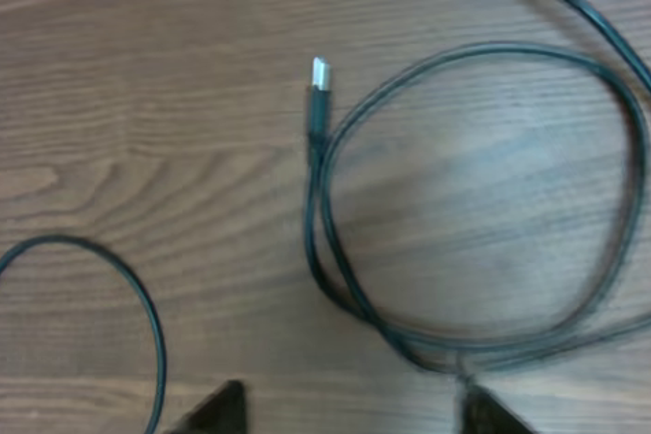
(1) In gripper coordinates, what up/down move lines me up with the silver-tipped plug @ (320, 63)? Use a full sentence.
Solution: In gripper coordinates, the vertical correction needed to align with the silver-tipped plug @ (320, 63) is 6 centimeters up.
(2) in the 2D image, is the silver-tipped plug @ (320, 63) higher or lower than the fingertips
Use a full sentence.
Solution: In the 2D image, the silver-tipped plug @ (320, 63) appears higher than the fingertips.
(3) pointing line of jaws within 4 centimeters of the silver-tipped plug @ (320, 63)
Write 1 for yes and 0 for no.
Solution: 0
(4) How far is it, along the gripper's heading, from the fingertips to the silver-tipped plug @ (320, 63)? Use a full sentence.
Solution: To be level with the silver-tipped plug @ (320, 63), the gripper must still advance 17 centimeters.
